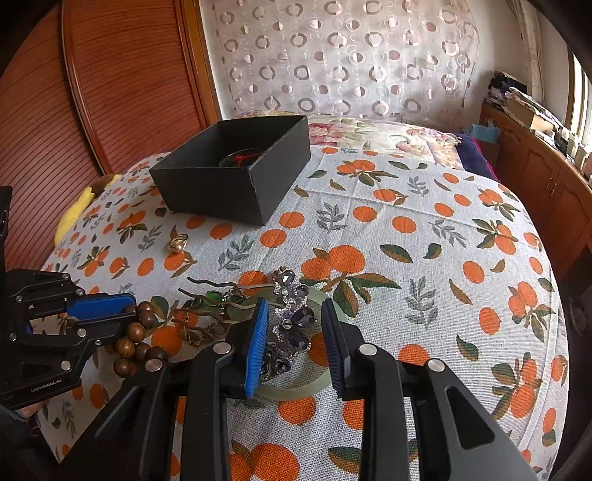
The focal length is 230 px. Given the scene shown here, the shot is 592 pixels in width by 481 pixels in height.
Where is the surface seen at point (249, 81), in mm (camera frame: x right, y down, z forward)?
(-426, -1571, 1679)

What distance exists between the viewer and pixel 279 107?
183.8 cm

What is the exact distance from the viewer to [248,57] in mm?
1488

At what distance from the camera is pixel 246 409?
9.9 cm

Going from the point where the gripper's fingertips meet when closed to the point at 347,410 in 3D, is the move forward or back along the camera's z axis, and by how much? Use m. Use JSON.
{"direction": "back", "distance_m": 0.036}

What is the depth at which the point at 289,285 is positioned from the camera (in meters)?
0.141

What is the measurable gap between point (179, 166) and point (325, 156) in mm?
173

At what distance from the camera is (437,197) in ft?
0.637

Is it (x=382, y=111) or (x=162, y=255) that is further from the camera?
(x=382, y=111)

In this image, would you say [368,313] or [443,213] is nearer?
[368,313]

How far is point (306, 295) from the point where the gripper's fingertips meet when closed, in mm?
13

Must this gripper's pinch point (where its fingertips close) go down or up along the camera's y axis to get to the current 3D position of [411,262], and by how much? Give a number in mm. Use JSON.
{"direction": "up", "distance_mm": 27}

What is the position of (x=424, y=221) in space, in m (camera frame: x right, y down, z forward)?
(0.113, -0.024, 0.174)

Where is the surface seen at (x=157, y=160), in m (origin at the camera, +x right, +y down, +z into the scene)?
(-0.270, -0.175, 0.364)

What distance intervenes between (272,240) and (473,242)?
174 mm

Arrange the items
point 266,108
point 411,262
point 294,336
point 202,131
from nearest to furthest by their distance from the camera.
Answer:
point 294,336
point 411,262
point 202,131
point 266,108

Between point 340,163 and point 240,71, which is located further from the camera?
point 240,71

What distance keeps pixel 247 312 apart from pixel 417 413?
112mm

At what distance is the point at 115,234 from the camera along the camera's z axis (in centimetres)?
21.8

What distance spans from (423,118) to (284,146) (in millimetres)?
2003

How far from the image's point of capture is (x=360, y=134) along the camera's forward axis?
0.955m

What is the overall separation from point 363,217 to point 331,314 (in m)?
0.108

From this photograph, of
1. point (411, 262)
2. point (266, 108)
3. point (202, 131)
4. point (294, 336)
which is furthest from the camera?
point (266, 108)

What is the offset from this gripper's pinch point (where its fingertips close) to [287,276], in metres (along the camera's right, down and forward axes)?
(-0.006, -0.019, 0.018)

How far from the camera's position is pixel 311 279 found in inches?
5.94

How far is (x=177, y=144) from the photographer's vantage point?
1013mm

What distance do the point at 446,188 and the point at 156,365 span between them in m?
0.278
